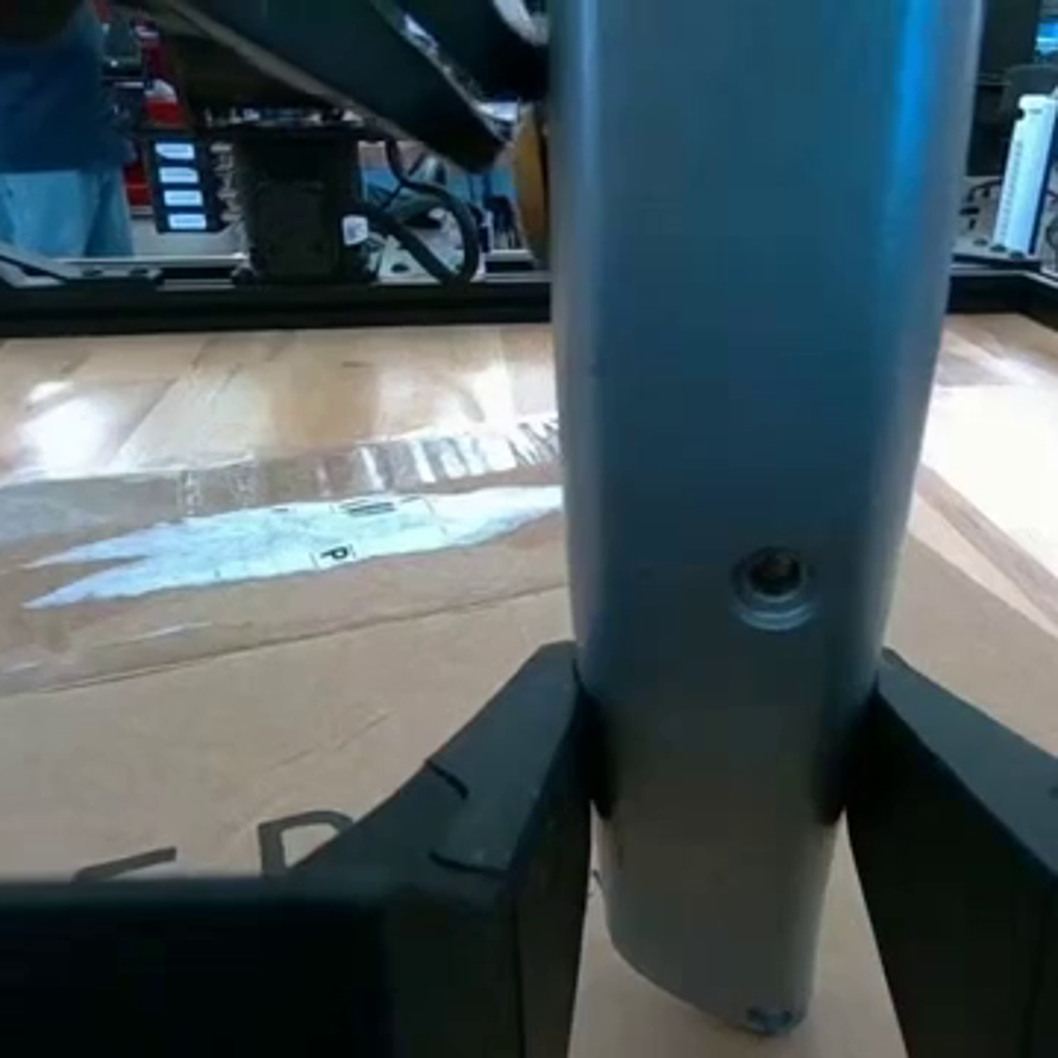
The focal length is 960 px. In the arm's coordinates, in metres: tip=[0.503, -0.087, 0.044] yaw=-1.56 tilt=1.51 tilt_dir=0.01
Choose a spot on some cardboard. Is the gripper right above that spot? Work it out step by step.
Cardboard: at (136, 677)
Spot straight below the gripper: (706, 1008)
Offset right in the image ~ -0.116 m
Offset up in the image ~ 0.079 m
Image right, in the arm's axes = (cos(yaw), sin(yaw)) = (cos(-1.56), sin(-1.56)) = (0.011, -1.000)
Image up, in the arm's axes = (-sin(yaw), cos(yaw)) = (1.000, 0.011)
Move = offset right * image right + offset up * image up = -0.116 * (0.011, -1.000) + 0.079 * (1.000, 0.011) = (0.078, 0.117) m
Target = tip + move = (0.503, -0.087) + (0.078, 0.117) = (0.581, 0.030) m
Distance to move = sqrt(0.078**2 + 0.117**2) = 0.141 m
Lined up (within 0.02 m)? 0.141 >= 0.02, so no
